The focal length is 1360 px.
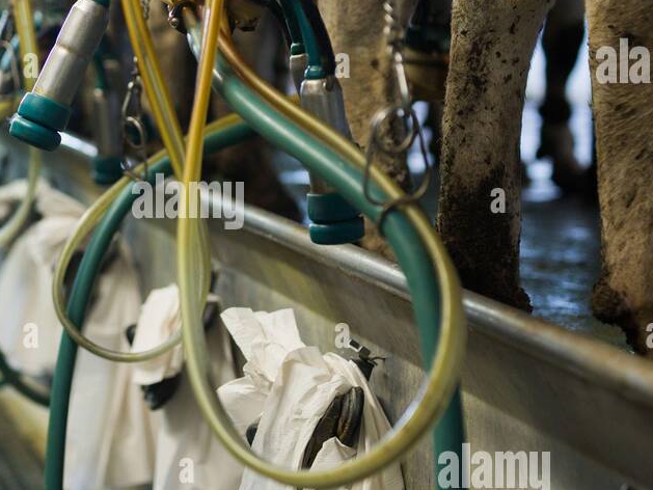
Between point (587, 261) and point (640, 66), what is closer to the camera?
point (640, 66)

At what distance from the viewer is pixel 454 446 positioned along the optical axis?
4.74 ft

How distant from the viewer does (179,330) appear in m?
2.48

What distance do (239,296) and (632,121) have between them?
38.9 inches

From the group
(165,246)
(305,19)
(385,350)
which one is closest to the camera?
(305,19)

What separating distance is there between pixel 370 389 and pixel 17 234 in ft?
5.34

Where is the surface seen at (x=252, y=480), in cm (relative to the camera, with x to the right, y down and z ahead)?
(-11, 35, 202)

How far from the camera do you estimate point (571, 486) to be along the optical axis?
1573mm

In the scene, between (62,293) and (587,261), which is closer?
(62,293)

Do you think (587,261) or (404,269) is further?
(587,261)

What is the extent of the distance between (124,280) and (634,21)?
5.20ft

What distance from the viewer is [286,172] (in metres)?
4.91

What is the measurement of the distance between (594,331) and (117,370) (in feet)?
3.42

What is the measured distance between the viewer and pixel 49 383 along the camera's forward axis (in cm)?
379

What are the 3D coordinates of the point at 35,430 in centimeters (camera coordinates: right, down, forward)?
(-87, 56, 405)

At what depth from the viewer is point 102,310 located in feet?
10.1

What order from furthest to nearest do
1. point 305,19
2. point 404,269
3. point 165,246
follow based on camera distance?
point 165,246, point 305,19, point 404,269

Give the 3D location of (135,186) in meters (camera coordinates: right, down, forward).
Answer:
(-0.31, -0.10, 2.21)

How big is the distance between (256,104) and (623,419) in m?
0.57

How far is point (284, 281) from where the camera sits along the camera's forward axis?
237 centimetres

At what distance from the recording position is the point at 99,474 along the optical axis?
111 inches

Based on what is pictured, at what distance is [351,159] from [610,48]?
52 cm

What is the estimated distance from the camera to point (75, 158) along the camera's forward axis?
377 cm
